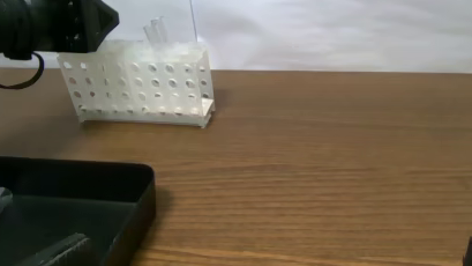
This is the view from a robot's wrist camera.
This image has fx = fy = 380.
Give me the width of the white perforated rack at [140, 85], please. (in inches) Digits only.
4
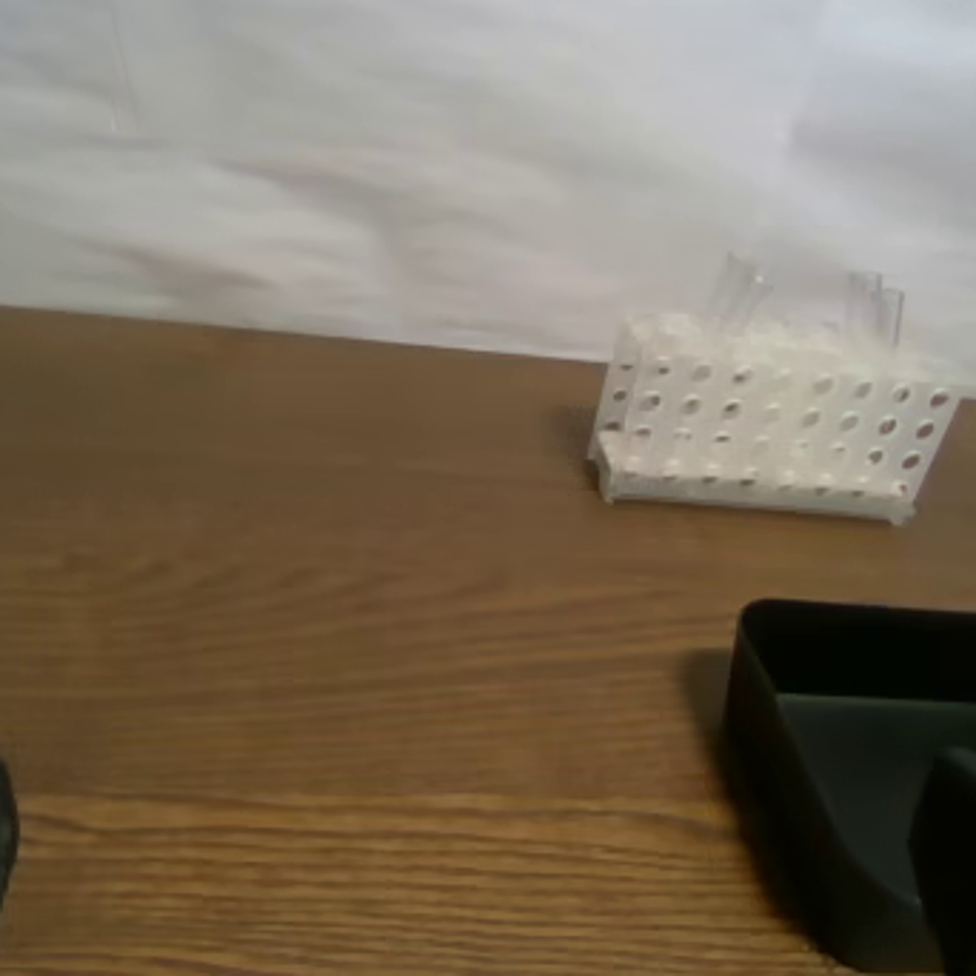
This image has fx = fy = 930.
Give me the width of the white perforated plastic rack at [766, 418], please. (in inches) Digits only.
4
